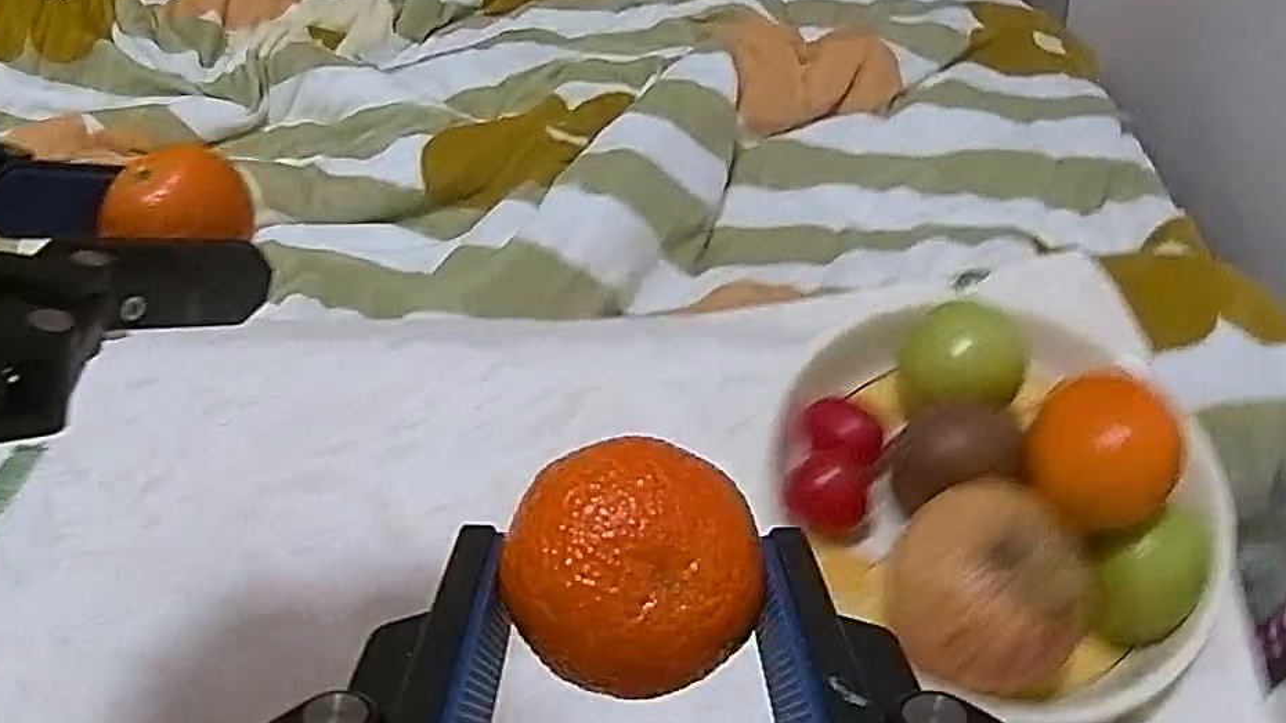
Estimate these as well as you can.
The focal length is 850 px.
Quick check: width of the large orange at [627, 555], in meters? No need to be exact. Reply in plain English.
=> A grasp on the large orange at [627, 555] requires a jaw opening of about 0.03 m.
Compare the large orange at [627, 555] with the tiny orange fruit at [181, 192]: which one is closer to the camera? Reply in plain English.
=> Between the large orange at [627, 555] and the tiny orange fruit at [181, 192], the one more in the foreground is the large orange.
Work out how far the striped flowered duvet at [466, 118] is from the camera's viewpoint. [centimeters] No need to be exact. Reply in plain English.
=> Looking through the camera, the striped flowered duvet at [466, 118] is about 83 cm away.
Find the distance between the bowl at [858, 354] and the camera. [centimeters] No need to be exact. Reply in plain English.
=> The bowl at [858, 354] is at a depth of 35 cm.
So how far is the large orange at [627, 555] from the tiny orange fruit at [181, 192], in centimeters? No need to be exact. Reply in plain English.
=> The actual distance between the large orange at [627, 555] and the tiny orange fruit at [181, 192] is close to 12 cm.
